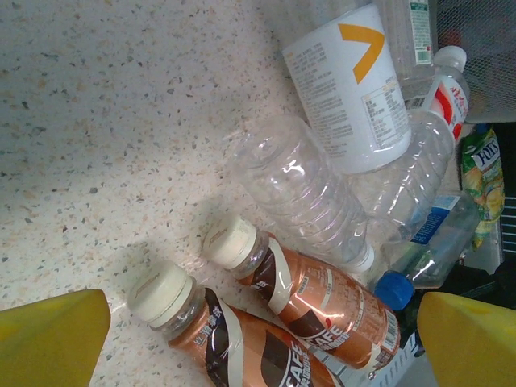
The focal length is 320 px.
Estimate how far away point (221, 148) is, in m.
0.206
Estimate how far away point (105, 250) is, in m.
0.165
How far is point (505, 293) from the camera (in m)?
0.289
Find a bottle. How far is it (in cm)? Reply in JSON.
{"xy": [321, 304], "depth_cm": 19.8}
